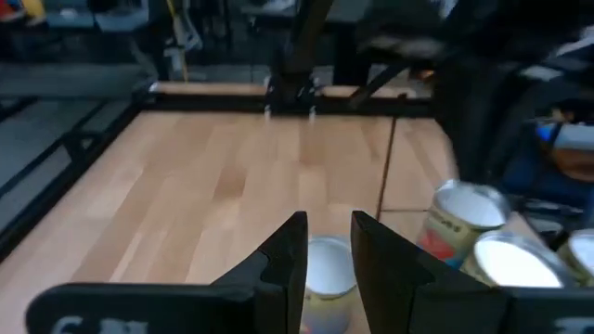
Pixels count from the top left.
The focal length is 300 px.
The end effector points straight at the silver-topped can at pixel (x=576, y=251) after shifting 220 mm to the right and 93 mm down.
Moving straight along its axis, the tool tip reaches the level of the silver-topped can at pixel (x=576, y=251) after 114 mm.
